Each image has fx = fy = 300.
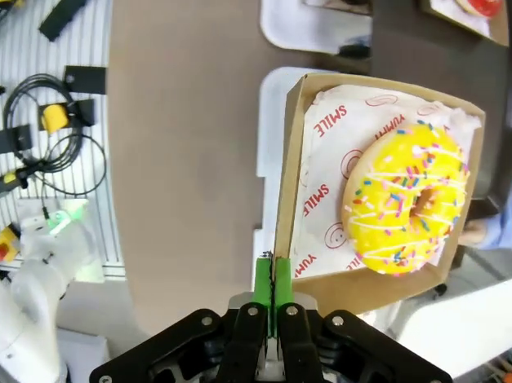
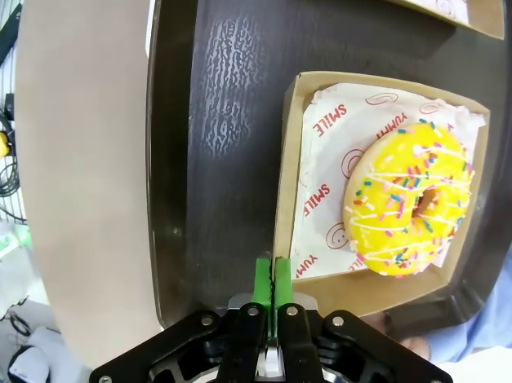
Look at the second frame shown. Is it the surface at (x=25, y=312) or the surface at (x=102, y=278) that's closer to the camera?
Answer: the surface at (x=102, y=278)
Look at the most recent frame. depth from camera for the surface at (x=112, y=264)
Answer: about 17 inches
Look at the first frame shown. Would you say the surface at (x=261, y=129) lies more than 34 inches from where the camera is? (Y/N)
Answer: N
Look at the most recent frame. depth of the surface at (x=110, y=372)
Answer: about 3 inches
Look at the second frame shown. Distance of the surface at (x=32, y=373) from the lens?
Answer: about 46 inches
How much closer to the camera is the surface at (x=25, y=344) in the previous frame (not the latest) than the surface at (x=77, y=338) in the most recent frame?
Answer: 7 inches
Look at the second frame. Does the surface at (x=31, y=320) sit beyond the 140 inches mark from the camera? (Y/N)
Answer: N
